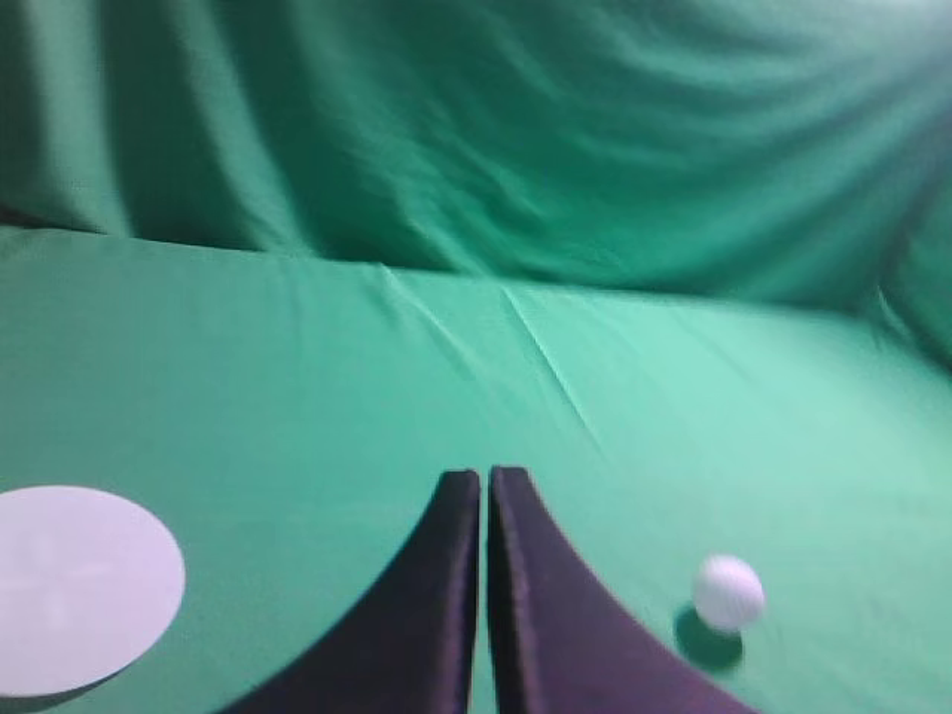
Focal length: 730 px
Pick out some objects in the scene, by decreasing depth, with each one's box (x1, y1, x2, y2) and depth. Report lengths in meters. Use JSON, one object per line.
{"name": "white ball", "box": [693, 555, 766, 634], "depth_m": 0.408}
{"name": "white round plate", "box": [0, 486, 186, 698], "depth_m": 0.353}

